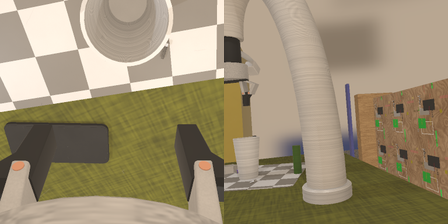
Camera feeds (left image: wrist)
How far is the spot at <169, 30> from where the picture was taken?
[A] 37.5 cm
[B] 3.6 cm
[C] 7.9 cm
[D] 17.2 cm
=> D
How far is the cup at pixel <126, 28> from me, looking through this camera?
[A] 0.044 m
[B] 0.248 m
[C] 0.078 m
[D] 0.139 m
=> B
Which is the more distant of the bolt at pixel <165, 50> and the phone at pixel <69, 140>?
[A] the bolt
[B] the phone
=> B
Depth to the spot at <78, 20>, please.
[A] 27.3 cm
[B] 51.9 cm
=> A
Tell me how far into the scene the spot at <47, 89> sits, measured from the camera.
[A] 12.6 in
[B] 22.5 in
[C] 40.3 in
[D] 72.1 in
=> A
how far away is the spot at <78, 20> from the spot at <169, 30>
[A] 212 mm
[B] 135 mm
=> B
